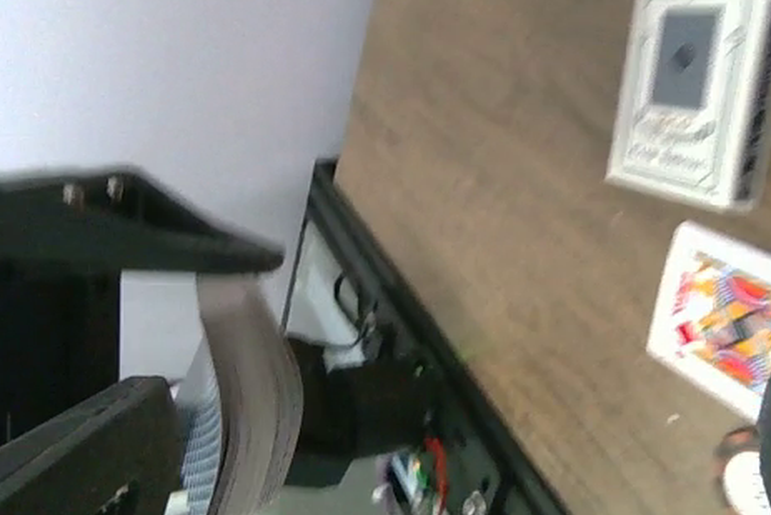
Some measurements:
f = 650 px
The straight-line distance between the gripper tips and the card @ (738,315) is 19.6 centimetres.
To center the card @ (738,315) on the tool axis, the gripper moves 10.8 centimetres to the right and 8.6 centimetres down.
